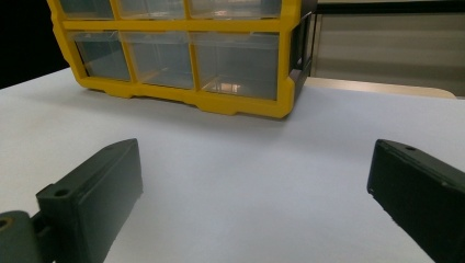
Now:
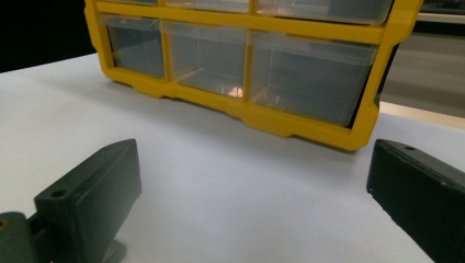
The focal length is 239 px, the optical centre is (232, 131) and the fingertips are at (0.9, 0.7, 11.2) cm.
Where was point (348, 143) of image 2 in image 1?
[276, 111]
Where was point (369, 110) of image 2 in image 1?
[284, 83]
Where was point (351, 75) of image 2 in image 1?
[270, 58]
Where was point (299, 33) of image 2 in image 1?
[226, 30]
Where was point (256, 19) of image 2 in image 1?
[191, 22]
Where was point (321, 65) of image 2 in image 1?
[248, 53]
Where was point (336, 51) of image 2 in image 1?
[254, 40]
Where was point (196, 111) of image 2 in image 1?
[161, 104]
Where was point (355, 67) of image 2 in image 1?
[271, 51]
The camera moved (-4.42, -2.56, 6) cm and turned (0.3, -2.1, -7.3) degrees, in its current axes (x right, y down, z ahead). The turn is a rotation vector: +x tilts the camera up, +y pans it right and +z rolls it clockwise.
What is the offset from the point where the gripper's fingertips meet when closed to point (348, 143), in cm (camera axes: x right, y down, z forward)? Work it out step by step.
In image 1: (276, 111)
Lens distortion: small
With the camera's turn undone = (276, 111) rotated by (-0.3, 2.1, 7.3) degrees = (287, 118)
Shift in x = 287 - 348 = -61 px
Pixels from centre = 287 - 232 = 55 px
Depth = (focal length × move right - pixels from centre × move ahead) / shift = (239 × (-4.42) - 55 × 6) / (-61) = (-1056.38 - 330) / (-61) = -1386.38 / (-61) = 22.7 cm
Right of the camera = (x - centre x) × depth / focal length = (348 - 232) × 22.7 / 239 = 11.0 cm
Down from the camera = (y - centre y) × depth / focal length = (143 - 131) × 22.7 / 239 = 1.1 cm
From the fingertips = (right, down, depth) - fingertips = (11.0, 1.1, 22.7) - (0.9, 0.7, 11.2) = (10.1, 0.4, 11.5) cm
Between the fingers? no
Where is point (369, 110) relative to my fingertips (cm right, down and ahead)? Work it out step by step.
In image 1: (284, 83)
Lens distortion: small
With the camera's turn undone = (284, 83) rotated by (-0.3, 2.1, 7.3) degrees = (299, 91)
Shift in x = 299 - 369 = -70 px
Pixels from centre = 299 - 232 = 67 px
Depth = (focal length × move right - pixels from centre × move ahead) / shift = (239 × (-4.42) - 67 × 6) / (-70) = (-1056.38 - 402) / (-70) = -1458.38 / (-70) = 20.8 cm
Right of the camera = (x - centre x) × depth / focal length = (369 - 232) × 20.8 / 239 = 11.9 cm
Down from the camera = (y - centre y) × depth / focal length = (110 - 131) × 20.8 / 239 = -1.8 cm
From the fingertips = (right, down, depth) - fingertips = (11.9, -1.8, 20.8) - (0.9, 0.7, 11.2) = (11.0, -2.5, 9.6) cm
Between the fingers? no
